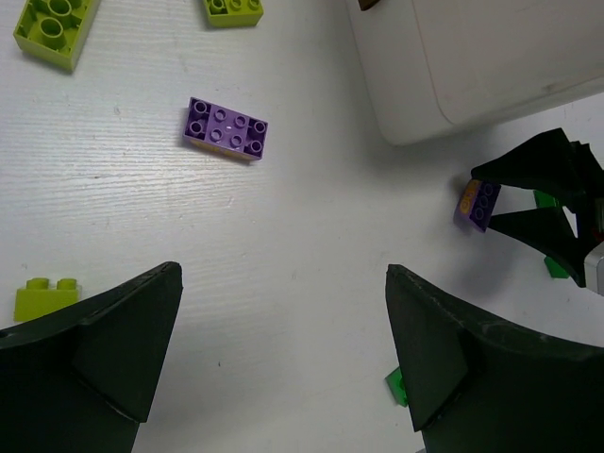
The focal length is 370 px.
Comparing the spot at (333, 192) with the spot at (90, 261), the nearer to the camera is the spot at (90, 261).
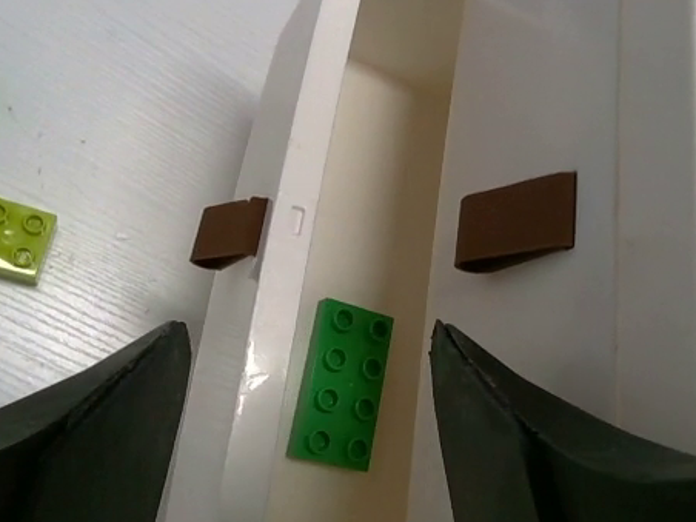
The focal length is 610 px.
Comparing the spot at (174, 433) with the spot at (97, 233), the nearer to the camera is the spot at (174, 433).
